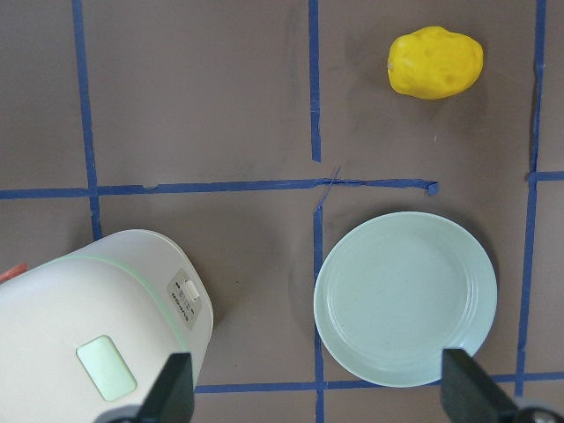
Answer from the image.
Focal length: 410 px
camera to the small white button at 190,289 distance pls
a) 0.21 meters
b) 0.12 meters
c) 0.06 meters
d) 0.39 meters

d) 0.39 meters

camera to pixel 53,289 distance pls
a) 0.28 meters
b) 0.17 meters

a) 0.28 meters

camera to pixel 247,374 distance pls
a) 0.24 meters
b) 0.97 meters
c) 0.49 meters

c) 0.49 meters

camera to pixel 255,250 distance pls
a) 0.74 meters
b) 0.29 meters
c) 0.47 meters

c) 0.47 meters

camera to pixel 33,108 distance pls
a) 2.08 meters
b) 0.95 meters
c) 0.44 meters

c) 0.44 meters

camera to pixel 147,210 distance pls
a) 0.46 meters
b) 0.27 meters

a) 0.46 meters

depth from camera for pixel 192,165
a) 0.45 meters
b) 0.63 meters
c) 0.89 meters

a) 0.45 meters

